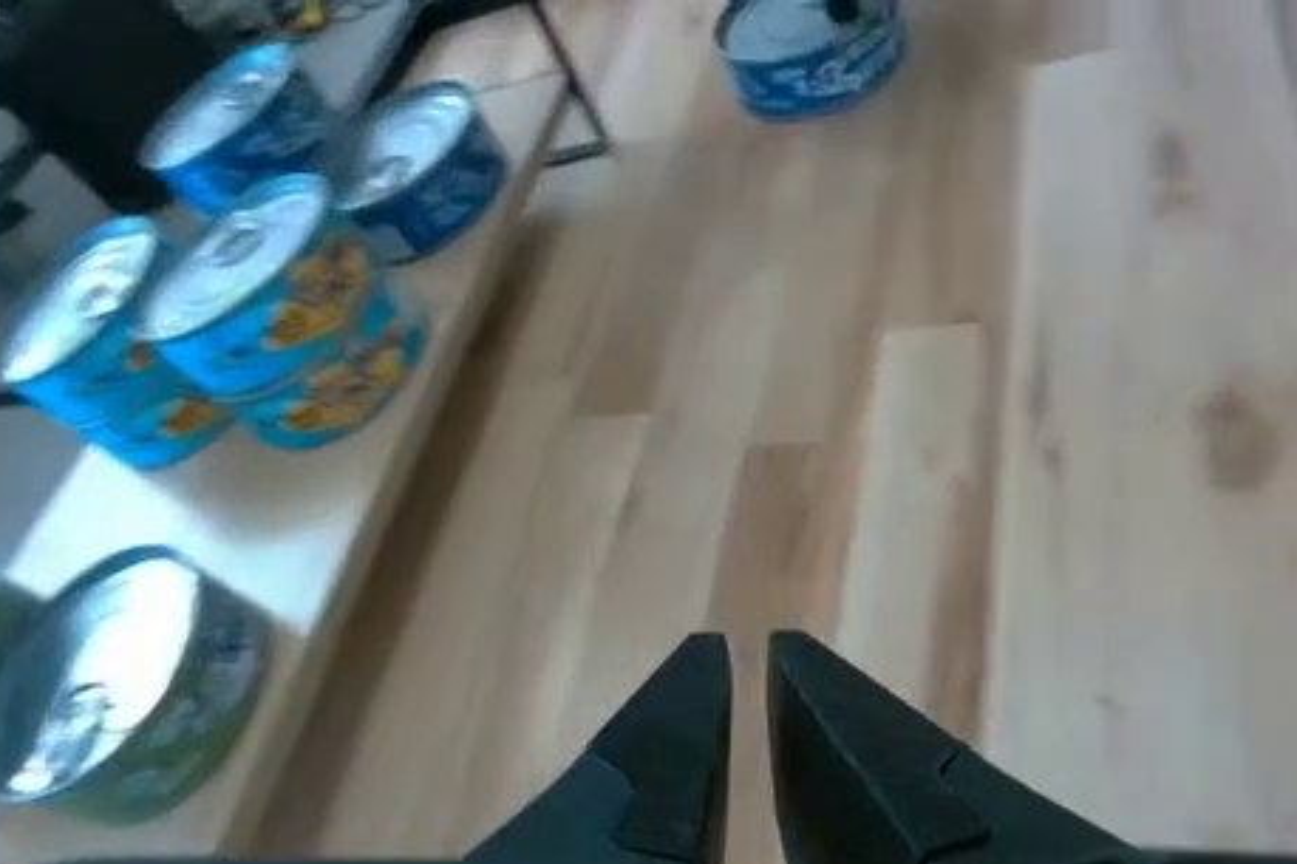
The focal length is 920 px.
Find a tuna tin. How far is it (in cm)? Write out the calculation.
Position in the image: (242, 131)
Opposite edges: (169, 182), (309, 86)
Apparent size = √((309 - 169)² + (182 - 86)²) = 170 px
Physical size ≈ 7.8 cm
Distance = focal length × physical size / apparent size = 920 × 7.8 / 170 = 42.2 cm
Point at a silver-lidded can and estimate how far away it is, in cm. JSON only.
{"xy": [114, 712], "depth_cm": 26.7}
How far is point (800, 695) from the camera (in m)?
0.087
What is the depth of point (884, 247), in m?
0.359
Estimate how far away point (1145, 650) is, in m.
0.238
